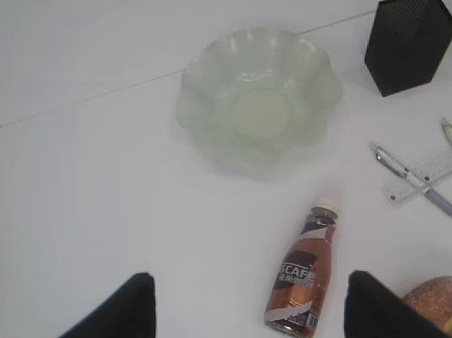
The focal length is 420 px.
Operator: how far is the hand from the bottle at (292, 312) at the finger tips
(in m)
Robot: I'd put it at 0.339 meters.
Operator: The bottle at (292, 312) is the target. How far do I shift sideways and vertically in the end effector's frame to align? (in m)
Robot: Go 0.048 meters right and 0.204 meters down.
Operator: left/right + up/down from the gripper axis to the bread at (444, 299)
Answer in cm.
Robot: It's 19.9 centimeters right and 18.2 centimeters down.
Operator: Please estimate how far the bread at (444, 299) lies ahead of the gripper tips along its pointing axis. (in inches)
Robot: Around 10.2 inches forward.
